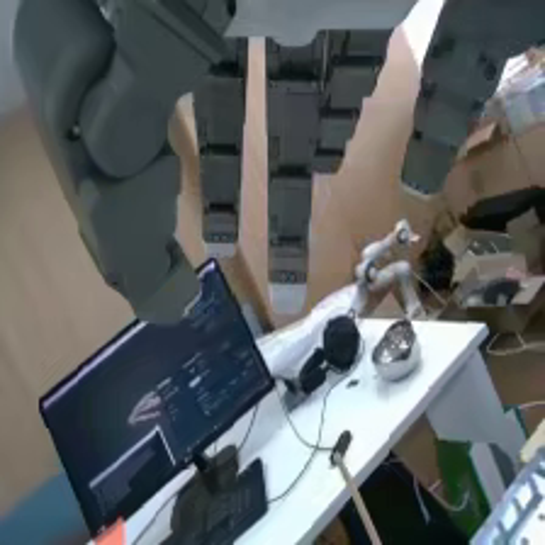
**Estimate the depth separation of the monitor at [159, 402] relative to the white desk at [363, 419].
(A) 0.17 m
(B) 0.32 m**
(A) 0.17 m

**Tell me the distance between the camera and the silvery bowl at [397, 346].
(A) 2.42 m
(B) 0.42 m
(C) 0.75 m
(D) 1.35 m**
(C) 0.75 m

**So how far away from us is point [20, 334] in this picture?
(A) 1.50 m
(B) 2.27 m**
(B) 2.27 m

